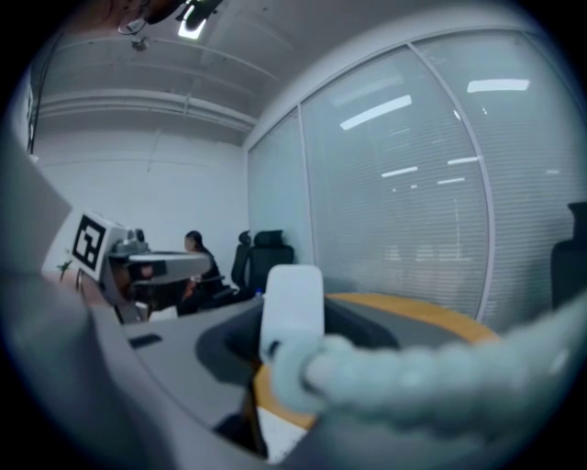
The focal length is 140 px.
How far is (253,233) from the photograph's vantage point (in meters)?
1.733

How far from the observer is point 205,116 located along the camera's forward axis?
1248 mm

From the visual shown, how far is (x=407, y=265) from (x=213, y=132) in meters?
2.715

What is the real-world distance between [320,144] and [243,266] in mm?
1413

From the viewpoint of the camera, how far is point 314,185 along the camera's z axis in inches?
40.36

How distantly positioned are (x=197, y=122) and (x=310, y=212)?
7.276 feet

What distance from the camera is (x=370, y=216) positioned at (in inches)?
29.24

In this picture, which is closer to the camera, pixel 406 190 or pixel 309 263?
pixel 406 190

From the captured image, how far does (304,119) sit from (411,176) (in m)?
1.005

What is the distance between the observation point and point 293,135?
1151 mm

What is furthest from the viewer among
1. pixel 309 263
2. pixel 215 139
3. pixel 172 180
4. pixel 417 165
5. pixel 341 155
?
pixel 215 139

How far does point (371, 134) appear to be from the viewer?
67.6cm

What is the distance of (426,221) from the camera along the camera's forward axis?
525 mm

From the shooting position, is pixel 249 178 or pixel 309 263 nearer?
pixel 309 263

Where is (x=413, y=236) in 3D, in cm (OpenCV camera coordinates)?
(58.4, 2.6, 57.6)

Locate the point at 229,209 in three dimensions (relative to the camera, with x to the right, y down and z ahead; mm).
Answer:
(-952, -302, 1816)

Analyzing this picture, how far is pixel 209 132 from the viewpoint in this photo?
1608mm

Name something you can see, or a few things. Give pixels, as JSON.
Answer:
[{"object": "charger", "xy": [294, 308]}]
